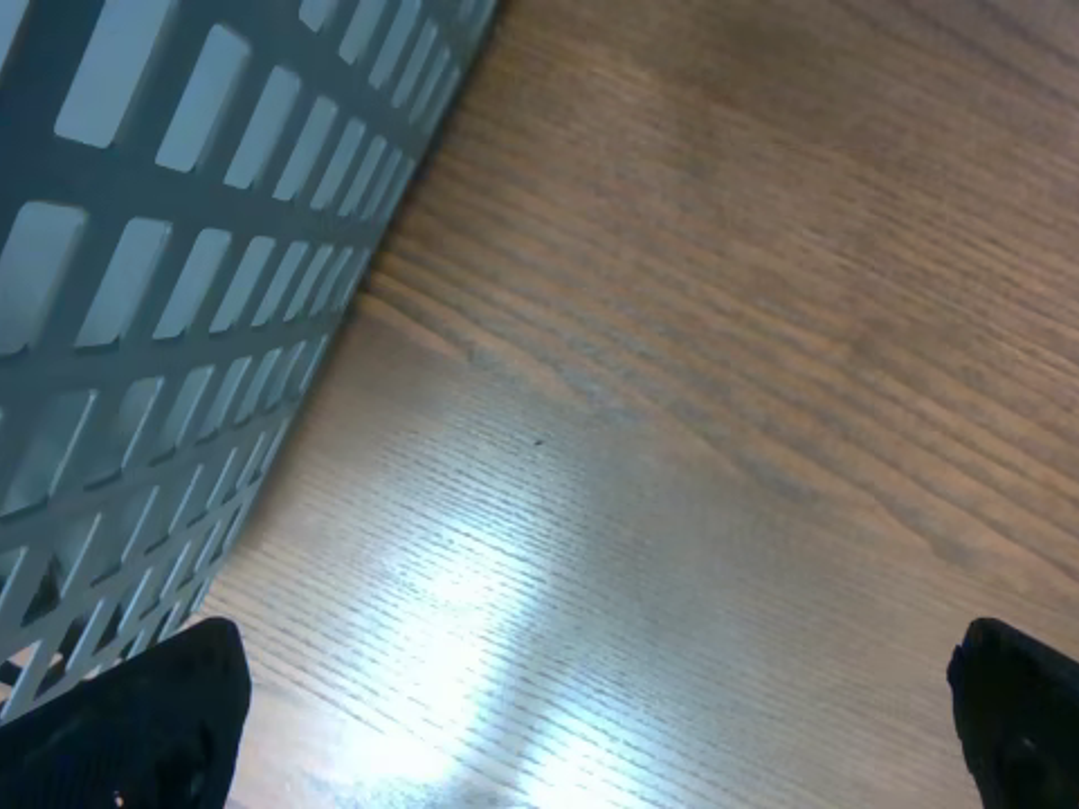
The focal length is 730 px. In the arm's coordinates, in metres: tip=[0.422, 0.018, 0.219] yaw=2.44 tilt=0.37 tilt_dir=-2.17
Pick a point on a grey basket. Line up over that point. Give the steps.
Grey basket: pixel (144, 156)
Where the gripper would land: (610, 437)
Offset right in the picture ≈ -0.078 m
Offset up in the picture ≈ 0.073 m
Picture right, in the arm's axes = (cos(yaw), sin(yaw)) = (cos(2.44), sin(2.44)) = (-0.764, 0.645)
Picture up, in the arm's axes = (-sin(yaw), cos(yaw)) = (-0.645, -0.764)
Move = offset right × picture right + offset up × picture up = -0.078 × (-0.764, 0.645) + 0.073 × (-0.645, -0.764) = (0.013, -0.106) m
New position = tip + move = (0.422, 0.018) + (0.013, -0.106) = (0.435, -0.088) m
Distance to move = √(0.013² + (-0.106)²) = 0.107 m
Already lined up (within 0.02 m)? 0.107 ≥ 0.02, so no
